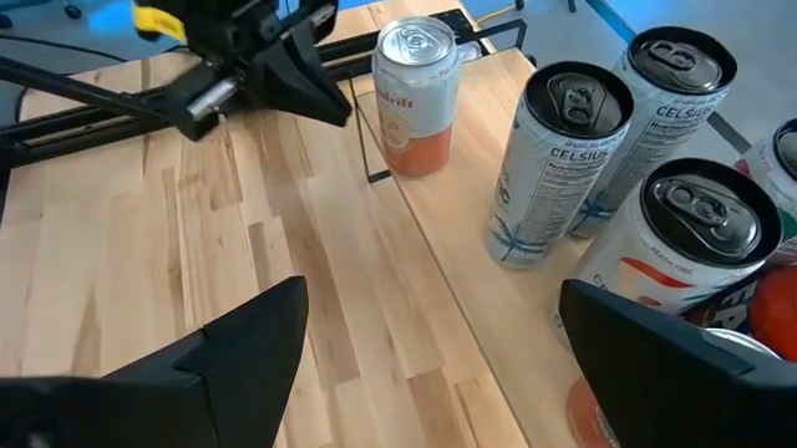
The white-and-orange can at (416, 55) is located 8.7 inches from the end effector's fingertips.
Measured in the wrist cam image, the silver can at (574, 111)'s vertical distance from the end effector's aim line is 1.5 inches up.
The left-right offset of the white can at (690, 237) with respect to the end effector is 4.2 inches to the right.
Relative to my fingers, the silver can at (574, 111) is on my right.
The camera is separated from the silver can at (574, 111) by 8.0 inches.
